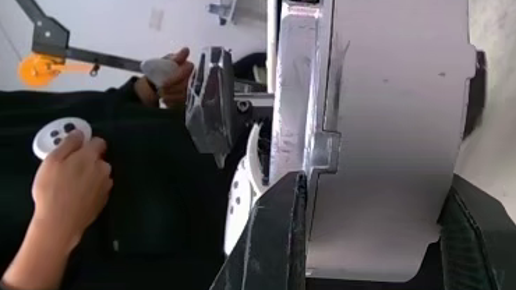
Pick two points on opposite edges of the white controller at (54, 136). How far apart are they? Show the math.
Real span ≈ 7.4 cm
Endpoints: (32, 147), (87, 122)
Span in the image = sqrt((87 - 32)^2 + (147 - 122)^2) = 60 px
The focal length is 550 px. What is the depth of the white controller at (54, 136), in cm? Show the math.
Depth = focal length * real span / span in the image = 550 * 7.4 / 60 = 67.8 cm
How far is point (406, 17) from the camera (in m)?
0.090
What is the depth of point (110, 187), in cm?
72.8
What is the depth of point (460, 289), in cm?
8.0
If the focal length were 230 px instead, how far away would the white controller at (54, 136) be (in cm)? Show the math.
Depth = focal length * real span / span in the image = 230 * 7.4 / 60 = 28.4 cm
